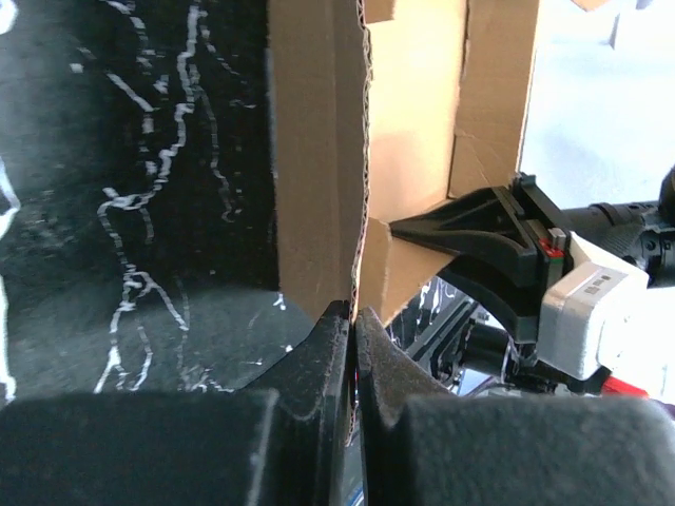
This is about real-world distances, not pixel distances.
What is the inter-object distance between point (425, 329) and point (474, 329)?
0.151 metres

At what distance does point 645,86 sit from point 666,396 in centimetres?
43.4

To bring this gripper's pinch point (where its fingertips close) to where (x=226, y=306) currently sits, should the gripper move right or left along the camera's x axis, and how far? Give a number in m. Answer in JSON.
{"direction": "left", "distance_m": 0.056}

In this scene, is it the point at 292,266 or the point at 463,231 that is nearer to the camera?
the point at 292,266

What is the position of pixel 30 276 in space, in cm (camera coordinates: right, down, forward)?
(-9.2, 0.7, 14.0)

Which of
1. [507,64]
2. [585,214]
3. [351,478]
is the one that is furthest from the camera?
[507,64]

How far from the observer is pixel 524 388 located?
0.533 meters

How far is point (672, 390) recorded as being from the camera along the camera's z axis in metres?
0.448

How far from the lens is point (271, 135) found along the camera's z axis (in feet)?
0.708

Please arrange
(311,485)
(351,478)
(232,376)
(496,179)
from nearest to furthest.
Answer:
(311,485)
(351,478)
(232,376)
(496,179)

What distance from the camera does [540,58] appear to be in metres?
0.685

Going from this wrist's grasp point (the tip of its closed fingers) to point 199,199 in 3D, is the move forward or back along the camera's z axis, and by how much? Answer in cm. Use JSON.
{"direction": "forward", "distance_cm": 4.0}

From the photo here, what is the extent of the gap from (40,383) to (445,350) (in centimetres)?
44.8

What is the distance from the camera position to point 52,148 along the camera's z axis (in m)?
0.138

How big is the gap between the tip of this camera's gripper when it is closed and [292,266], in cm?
8.9

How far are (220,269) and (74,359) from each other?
6.9 centimetres

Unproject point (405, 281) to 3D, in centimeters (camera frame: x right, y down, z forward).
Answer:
(3.9, 1.7, 26.0)

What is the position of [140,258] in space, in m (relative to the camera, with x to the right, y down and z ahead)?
(-0.072, 0.002, 0.171)

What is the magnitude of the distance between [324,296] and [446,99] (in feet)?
0.811

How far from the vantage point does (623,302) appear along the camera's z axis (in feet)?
0.637

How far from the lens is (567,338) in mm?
198

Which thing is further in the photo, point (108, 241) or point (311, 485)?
point (108, 241)

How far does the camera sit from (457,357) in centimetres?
56.4

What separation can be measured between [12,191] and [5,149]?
0.038ft

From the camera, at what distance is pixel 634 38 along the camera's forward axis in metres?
0.408

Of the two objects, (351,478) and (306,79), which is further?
(306,79)

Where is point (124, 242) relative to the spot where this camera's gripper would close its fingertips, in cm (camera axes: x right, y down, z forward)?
(-8.0, -2.3, 1.5)
